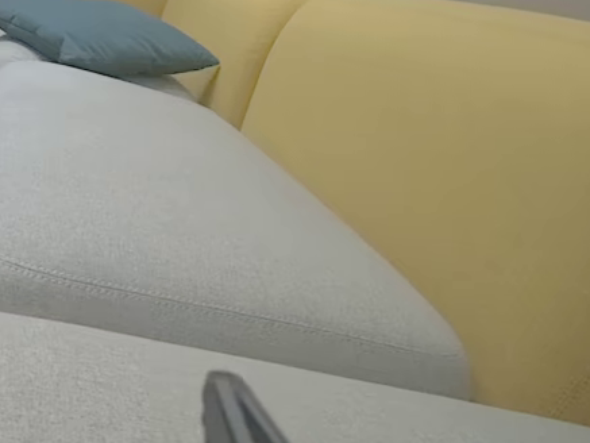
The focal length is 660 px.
The distance between the lens and pixel (104, 424) is 30.2 cm.
Pixel (382, 332) lies at roughly 69.9 cm from the camera.
The distance from the camera to pixel (273, 247) is 73.2 cm.
Pixel (273, 247) and pixel (277, 391) are 32.6 cm apart.
